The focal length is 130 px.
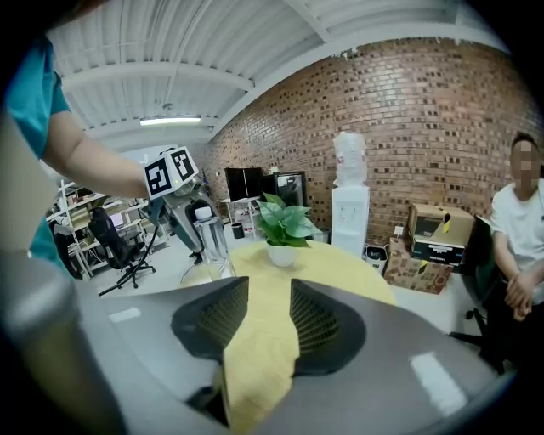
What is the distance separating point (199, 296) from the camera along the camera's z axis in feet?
0.205

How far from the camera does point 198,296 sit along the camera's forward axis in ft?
0.203

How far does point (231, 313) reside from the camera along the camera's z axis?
84mm

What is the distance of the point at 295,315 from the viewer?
3.58 inches

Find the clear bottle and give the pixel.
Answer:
(211, 241)

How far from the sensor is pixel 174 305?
0.049 metres

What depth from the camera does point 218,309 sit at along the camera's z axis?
0.070 meters

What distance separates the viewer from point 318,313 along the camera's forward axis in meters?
0.065

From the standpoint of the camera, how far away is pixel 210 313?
61mm

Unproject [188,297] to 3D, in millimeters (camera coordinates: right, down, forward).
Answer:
(-48, 52, 59)
